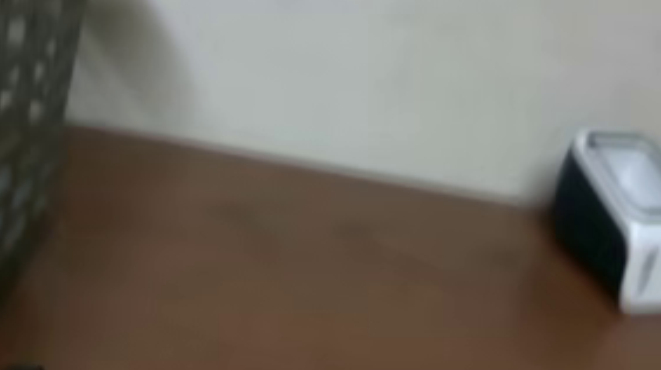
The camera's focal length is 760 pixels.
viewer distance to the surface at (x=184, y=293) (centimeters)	46
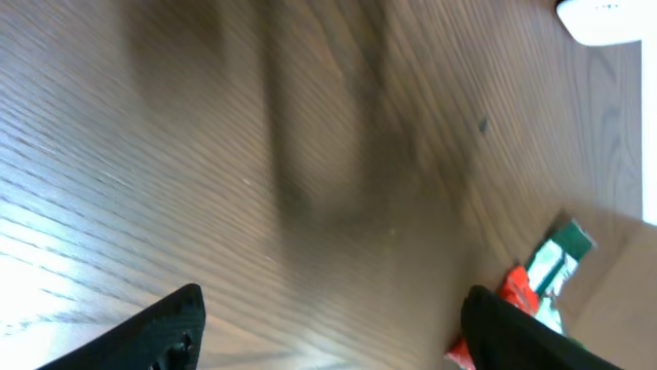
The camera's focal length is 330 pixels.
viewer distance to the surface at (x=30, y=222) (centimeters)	15
